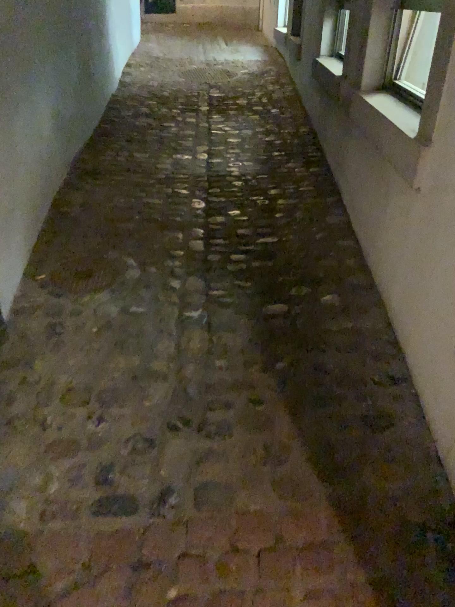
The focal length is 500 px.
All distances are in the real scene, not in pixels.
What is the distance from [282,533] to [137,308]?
1056mm

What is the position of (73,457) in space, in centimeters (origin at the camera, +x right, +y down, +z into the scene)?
(-43, 45, 142)

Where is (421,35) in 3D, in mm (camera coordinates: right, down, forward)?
(723, -967, 1866)

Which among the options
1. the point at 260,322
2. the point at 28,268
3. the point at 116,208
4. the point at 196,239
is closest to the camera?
the point at 260,322

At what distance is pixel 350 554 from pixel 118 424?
2.43ft

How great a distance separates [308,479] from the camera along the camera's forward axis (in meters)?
1.38

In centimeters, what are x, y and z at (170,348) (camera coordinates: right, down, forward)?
(-20, 19, 183)

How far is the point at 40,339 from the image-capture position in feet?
5.96

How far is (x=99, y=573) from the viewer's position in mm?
1182

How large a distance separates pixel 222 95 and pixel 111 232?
2884 millimetres

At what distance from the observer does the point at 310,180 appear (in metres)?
3.07

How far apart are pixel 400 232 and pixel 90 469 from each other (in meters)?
1.27

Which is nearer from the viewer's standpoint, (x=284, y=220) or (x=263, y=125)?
(x=284, y=220)

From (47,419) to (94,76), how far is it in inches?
121

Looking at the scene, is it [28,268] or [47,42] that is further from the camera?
[47,42]

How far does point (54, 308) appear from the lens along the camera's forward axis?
1972mm

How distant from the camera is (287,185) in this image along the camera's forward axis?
3021mm

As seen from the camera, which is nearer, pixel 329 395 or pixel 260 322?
pixel 329 395

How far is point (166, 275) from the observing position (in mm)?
2221

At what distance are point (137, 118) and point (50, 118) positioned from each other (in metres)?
1.58

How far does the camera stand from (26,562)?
1.18m

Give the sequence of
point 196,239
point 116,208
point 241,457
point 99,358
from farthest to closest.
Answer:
point 116,208 > point 196,239 > point 99,358 > point 241,457

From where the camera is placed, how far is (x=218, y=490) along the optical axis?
4.46 ft
